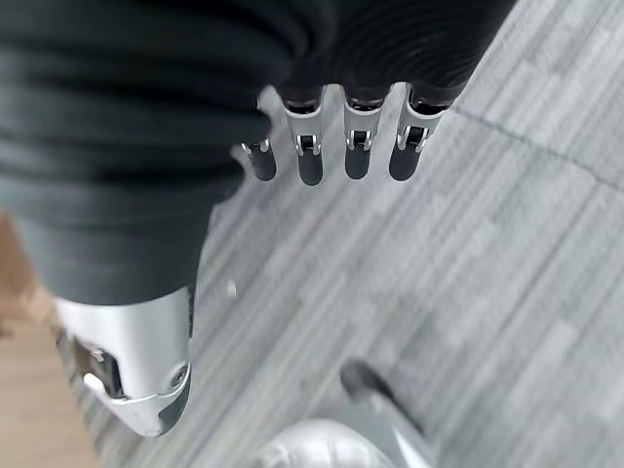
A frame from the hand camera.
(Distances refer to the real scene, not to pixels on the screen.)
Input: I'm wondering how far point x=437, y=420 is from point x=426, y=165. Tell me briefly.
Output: Around 484 mm.
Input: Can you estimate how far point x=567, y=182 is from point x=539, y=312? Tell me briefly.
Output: I'd say 247 mm.
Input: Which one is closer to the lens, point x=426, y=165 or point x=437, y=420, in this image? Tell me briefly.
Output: Point x=437, y=420 is the nearer one.
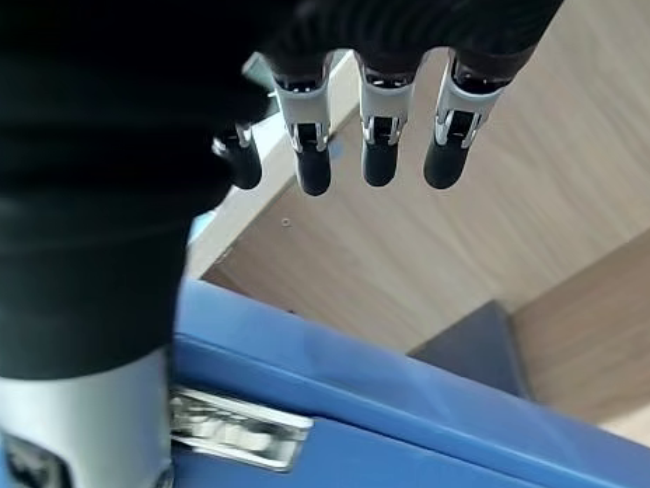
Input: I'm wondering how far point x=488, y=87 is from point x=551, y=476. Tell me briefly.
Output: Around 97 mm.
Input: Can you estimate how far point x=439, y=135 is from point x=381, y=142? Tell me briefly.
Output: I'd say 27 mm.
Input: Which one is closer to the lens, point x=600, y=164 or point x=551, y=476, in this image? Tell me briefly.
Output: Point x=551, y=476 is the nearer one.
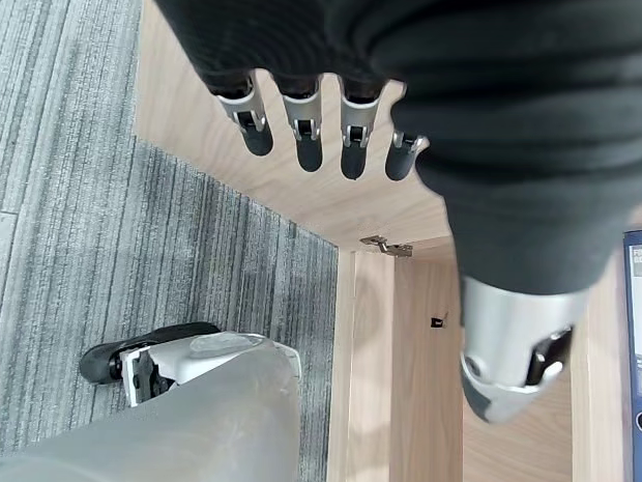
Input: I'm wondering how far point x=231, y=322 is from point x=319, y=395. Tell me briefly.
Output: Around 231 mm.
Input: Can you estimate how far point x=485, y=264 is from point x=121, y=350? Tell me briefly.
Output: I'd say 521 mm.
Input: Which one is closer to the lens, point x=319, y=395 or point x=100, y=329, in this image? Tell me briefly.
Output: Point x=100, y=329 is the nearer one.
